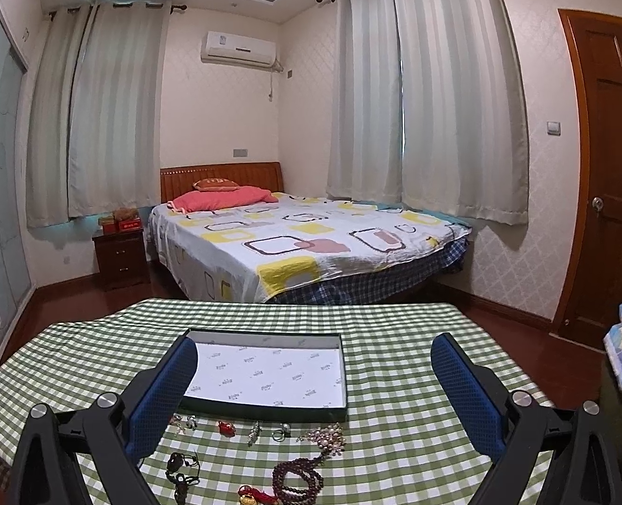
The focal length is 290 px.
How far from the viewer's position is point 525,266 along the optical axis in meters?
1.417

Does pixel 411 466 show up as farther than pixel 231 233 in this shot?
No

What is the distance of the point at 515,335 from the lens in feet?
4.404

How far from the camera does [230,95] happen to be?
272.0 cm

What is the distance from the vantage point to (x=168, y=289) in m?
2.099

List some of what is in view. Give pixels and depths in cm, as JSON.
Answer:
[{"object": "red-and-gold knotted charm", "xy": [255, 496], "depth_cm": 24.5}, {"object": "green-and-white checked tablecloth", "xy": [405, 412], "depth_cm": 38.9}, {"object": "dark corded pendant", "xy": [182, 475], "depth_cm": 26.3}, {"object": "bed", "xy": [311, 243], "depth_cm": 114.8}]

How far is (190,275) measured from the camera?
55.84 inches

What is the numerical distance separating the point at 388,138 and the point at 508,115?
3.007ft

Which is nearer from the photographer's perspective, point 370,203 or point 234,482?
point 234,482

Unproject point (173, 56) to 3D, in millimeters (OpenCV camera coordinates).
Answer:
(-1410, -2004, 2186)

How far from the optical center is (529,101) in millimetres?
1170

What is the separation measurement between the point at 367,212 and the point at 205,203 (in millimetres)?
1302

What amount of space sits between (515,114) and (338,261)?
1.388 metres

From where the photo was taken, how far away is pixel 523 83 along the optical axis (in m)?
1.160

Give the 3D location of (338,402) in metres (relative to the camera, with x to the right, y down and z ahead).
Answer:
(0.045, 0.243, 0.420)

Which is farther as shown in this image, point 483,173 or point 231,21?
point 231,21

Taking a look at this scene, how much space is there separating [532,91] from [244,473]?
206.3cm

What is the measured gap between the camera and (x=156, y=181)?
91.61 inches
